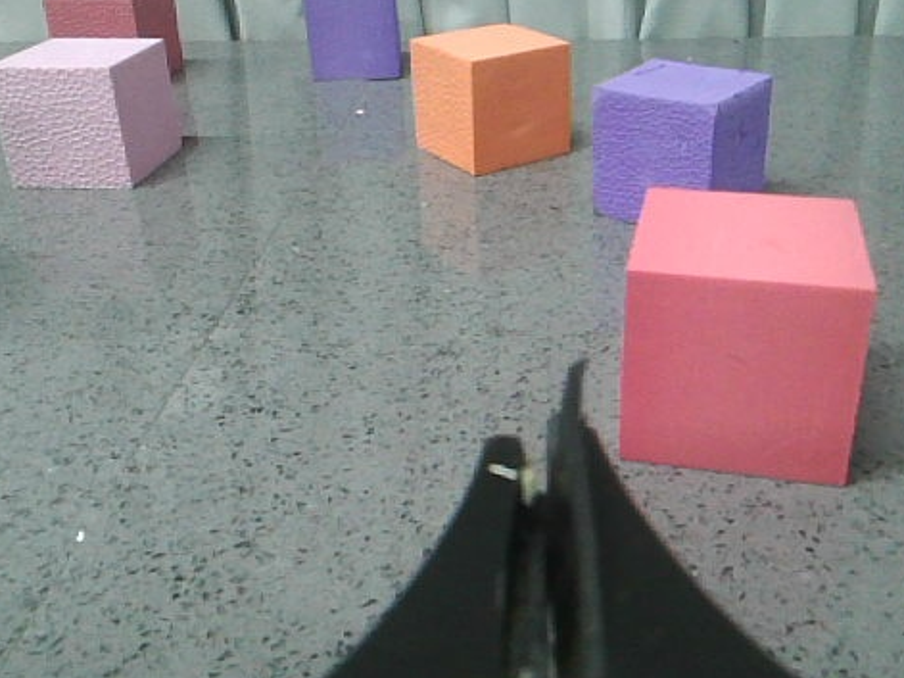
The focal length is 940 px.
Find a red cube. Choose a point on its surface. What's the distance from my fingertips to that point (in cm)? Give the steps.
Where the fingertips would meet: at (549, 506), depth: about 11.7 cm
Red cube: at (751, 289), depth: about 23.5 cm
Ahead = object depth - fingertip depth = 23.5 - 11.7 = 11.8 cm
Right of the fingertips: about 5.3 cm
Down from the fingertips: about -2.1 cm
Distance = sqrt(ahead^2 + right^2 + down^2) = sqrt(11.8^2 + 5.3^2 + (-2.1)^2) = 13.1 cm
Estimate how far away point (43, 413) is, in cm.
29.1
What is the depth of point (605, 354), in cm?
31.6
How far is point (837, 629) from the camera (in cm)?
21.0
